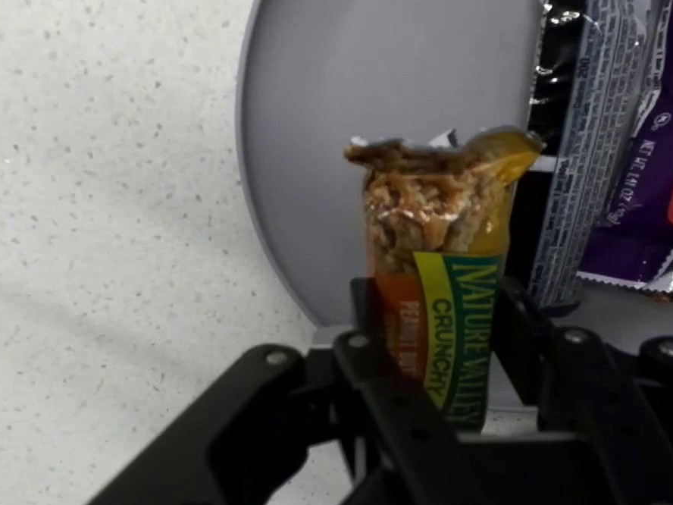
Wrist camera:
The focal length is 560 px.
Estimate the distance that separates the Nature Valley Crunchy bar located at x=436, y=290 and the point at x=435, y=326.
approx. 1.2 centimeters
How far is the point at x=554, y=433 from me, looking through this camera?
approx. 10.4 centimeters
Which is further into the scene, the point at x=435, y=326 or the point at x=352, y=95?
the point at x=352, y=95
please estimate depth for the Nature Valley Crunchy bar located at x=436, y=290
approx. 15.6 centimeters
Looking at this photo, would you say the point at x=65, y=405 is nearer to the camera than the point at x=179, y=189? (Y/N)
N
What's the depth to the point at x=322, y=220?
approx. 24.7 centimeters
